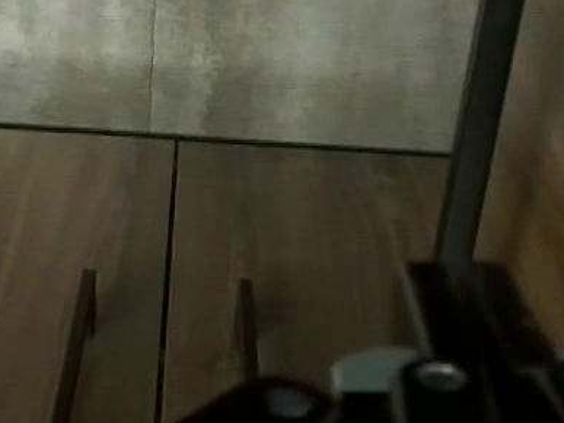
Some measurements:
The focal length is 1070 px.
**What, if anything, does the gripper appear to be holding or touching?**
The gripper appears to be at a long, dark, upright bar.

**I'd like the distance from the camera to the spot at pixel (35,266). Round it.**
78 cm

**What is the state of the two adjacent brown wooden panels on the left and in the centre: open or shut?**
The two brown wooden panels appear to be shut.

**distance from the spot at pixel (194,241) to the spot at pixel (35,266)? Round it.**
13 cm

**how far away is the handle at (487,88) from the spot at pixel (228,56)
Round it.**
78 cm

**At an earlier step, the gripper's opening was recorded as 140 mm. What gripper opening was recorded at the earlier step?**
140 mm

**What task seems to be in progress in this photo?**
The gripper seems to be being used to move a piece of furniture, possibly a door, by a dark bar.

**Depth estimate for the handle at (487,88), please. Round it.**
30 cm

